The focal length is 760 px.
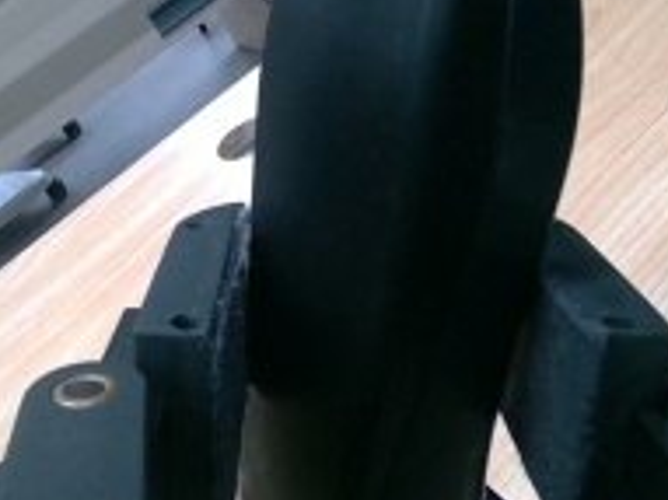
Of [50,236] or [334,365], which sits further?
[50,236]

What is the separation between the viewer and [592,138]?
390 millimetres

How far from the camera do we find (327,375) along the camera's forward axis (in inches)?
3.38

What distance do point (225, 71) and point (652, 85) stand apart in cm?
178.1

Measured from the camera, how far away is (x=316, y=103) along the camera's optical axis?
0.082m

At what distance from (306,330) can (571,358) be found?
2.9cm

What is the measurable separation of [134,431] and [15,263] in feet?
1.730

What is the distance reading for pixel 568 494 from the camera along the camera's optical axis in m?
0.081

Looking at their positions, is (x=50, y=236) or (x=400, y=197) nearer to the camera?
(x=400, y=197)

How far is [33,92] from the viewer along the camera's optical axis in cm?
143.3

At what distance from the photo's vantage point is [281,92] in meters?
0.087

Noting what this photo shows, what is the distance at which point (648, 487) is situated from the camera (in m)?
0.074

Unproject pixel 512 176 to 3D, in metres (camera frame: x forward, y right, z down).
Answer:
(0.077, 0.018, -0.007)

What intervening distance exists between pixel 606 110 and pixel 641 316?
0.351 m

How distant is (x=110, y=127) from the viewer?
6.952 ft

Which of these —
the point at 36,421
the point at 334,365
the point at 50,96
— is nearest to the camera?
the point at 36,421

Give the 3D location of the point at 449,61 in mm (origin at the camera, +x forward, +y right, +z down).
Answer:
(72, 11, -18)

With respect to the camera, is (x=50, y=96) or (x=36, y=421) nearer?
(x=36, y=421)

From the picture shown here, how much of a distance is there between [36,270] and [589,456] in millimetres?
507

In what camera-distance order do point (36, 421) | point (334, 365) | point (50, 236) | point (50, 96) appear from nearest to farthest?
point (36, 421)
point (334, 365)
point (50, 236)
point (50, 96)

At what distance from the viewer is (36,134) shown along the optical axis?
1471 millimetres

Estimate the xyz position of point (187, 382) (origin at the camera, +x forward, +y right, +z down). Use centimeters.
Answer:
(7.4, -1.5, 1.3)

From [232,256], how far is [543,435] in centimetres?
4.1
